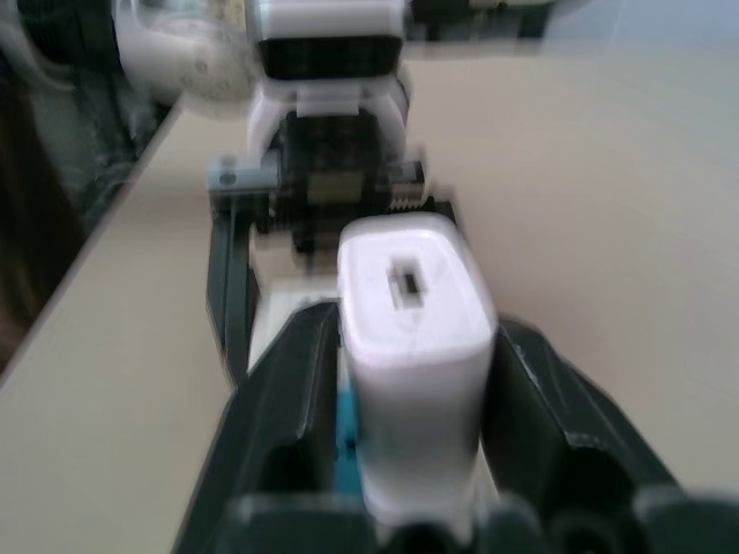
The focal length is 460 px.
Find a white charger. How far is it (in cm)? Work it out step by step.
Location: (419, 322)
Endpoints: (352, 384), (487, 373)
Span in pixels = √((487 - 352)² + (384 - 373)²) = 135 px
Real span ≈ 2.3 cm
Distance from the camera = focal length × real span / span in pixels = 460 × 2.3 / 135 = 7.8 cm
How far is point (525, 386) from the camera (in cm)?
6.9
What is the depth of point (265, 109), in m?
0.174
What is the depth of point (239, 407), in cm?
6.5
